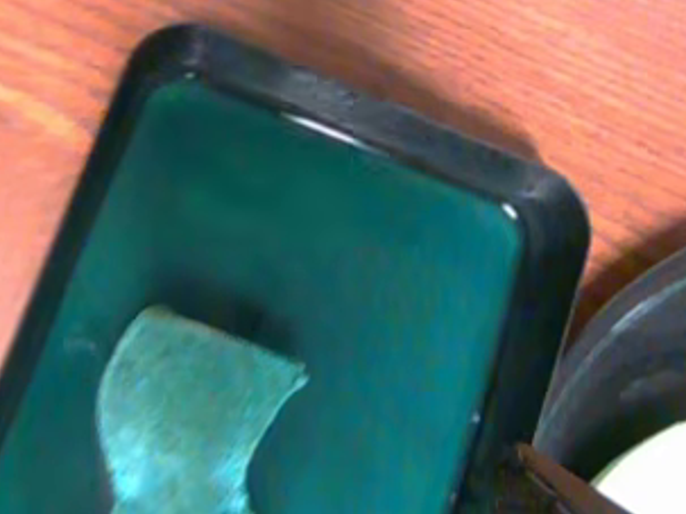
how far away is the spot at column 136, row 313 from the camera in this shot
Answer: The spot at column 136, row 313 sits about 27.9 cm away.
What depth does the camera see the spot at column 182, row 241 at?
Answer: The camera is 28.8 cm from the spot at column 182, row 241.
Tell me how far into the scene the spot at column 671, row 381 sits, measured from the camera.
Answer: That's 34.4 cm.
